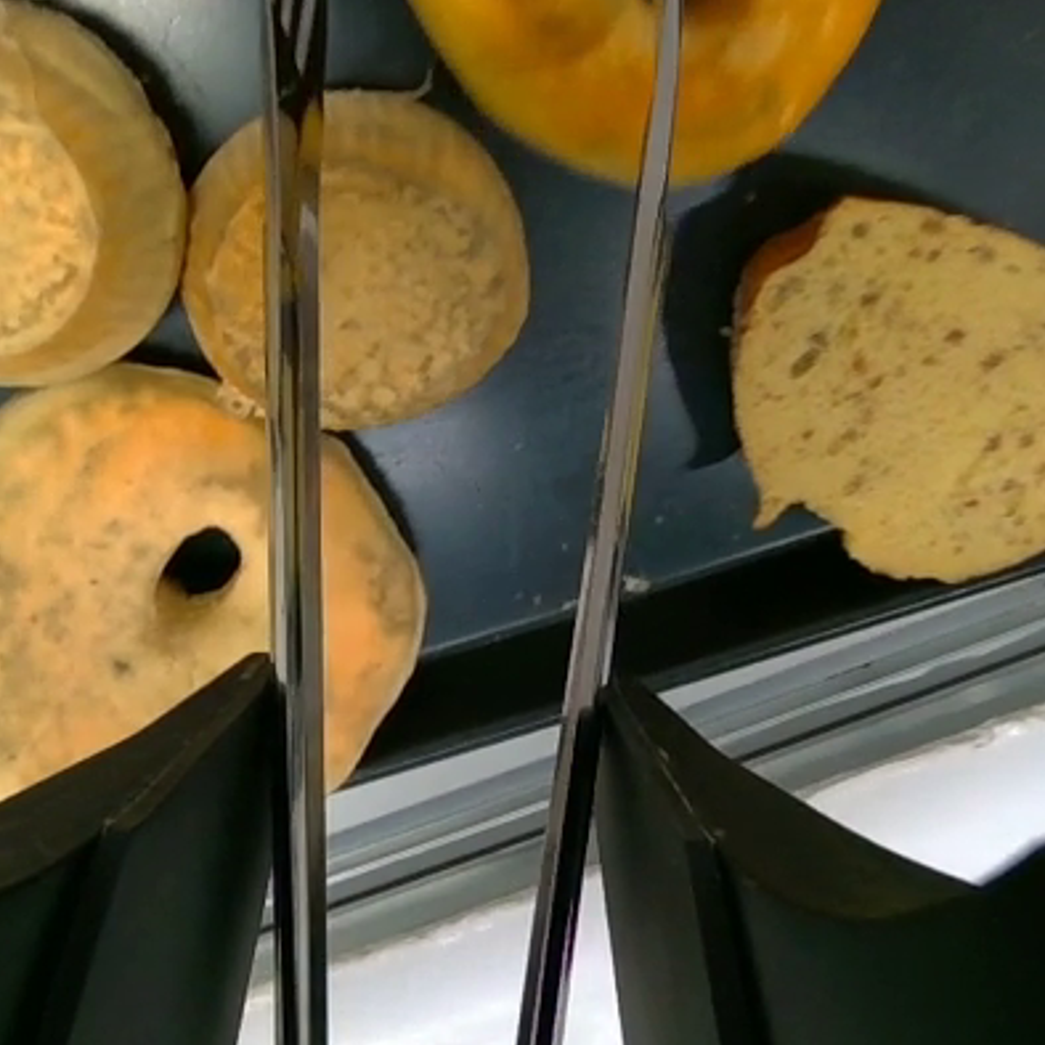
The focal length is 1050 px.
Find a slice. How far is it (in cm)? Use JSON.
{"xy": [956, 388], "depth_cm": 23.4}
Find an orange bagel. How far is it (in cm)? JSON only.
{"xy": [531, 25], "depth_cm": 17.2}
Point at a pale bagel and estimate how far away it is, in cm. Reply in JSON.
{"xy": [78, 584], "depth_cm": 21.0}
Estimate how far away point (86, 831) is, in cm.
8.4
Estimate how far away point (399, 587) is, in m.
0.24
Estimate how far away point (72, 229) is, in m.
0.17
